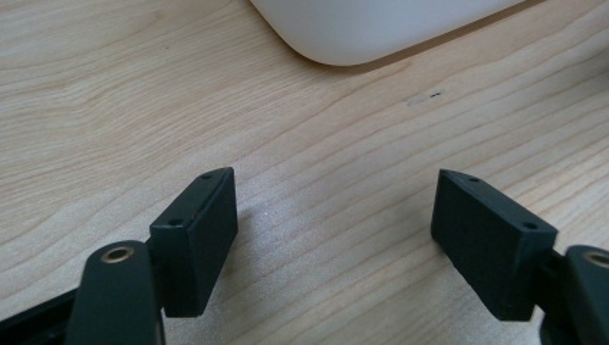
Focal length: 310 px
the tub seen at (372, 28) range from camera	117 millimetres
the point at (141, 131) range from camera	125 millimetres
the point at (181, 170) range from camera	117 millimetres
the point at (520, 72) range from camera	143 millimetres
the point at (171, 295) range from camera	65 millimetres
the point at (563, 72) range from camera	143 millimetres
viewer distance to the point at (158, 269)	63 millimetres
the point at (7, 207) camera distance	109 millimetres
